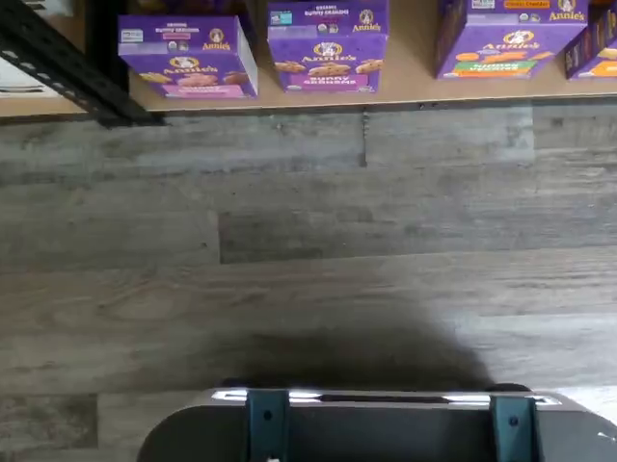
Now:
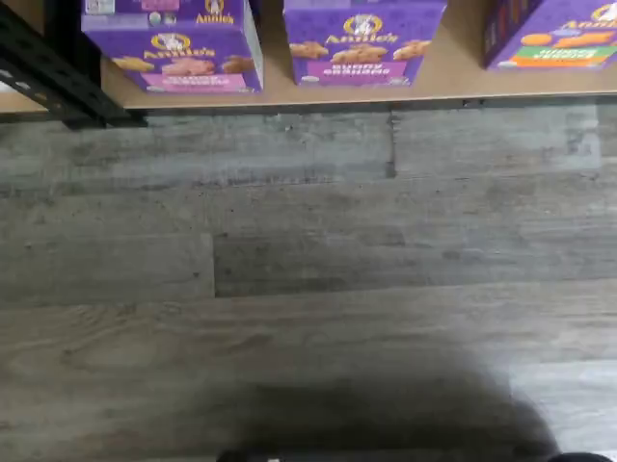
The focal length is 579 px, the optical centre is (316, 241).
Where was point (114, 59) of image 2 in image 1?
[141, 74]
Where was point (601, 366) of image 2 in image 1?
[531, 319]
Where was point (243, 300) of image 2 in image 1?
[242, 266]
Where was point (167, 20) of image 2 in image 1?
[181, 47]
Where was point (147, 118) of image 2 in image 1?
[165, 119]
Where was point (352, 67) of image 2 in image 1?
[325, 79]
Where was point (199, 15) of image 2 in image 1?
[205, 44]
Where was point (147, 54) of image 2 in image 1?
[166, 71]
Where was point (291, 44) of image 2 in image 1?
[276, 63]
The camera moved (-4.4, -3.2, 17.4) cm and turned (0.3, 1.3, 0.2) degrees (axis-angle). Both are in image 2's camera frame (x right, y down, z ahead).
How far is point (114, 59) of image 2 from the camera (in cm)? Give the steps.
In image 1: (141, 74)
Lens distortion: small
Corrected for the turn = (141, 74) rotated by (-0.3, -1.3, -0.2) degrees = (126, 77)
Disparity in y = 77 - 59 = 18 px
Pixels from centre = 77 - 241 = -164 px
Depth = (focal length × move down - pixels from centre × move ahead) / disparity = (579 × (-3.2) - (-164) × 17.4) / 18 = (-1852.8 - (-2853.6)) / 18 = 1000.8 / 18 = 55.6 cm
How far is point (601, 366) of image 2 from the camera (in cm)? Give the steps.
In image 1: (531, 319)
Lens distortion: small
Corrected for the turn = (531, 319) rotated by (-0.3, -1.3, -0.2) degrees = (517, 321)
Disparity in x = 517 - 601 = -84 px
Pixels from centre = 517 - 316 = 201 px
Depth = (focal length × move right - pixels from centre × move ahead) / disparity = (579 × (-4.4) - 201 × 17.4) / (-84) = (-2547.6 - 3497.4) / (-84) = -6045 / (-84) = 72.0 cm
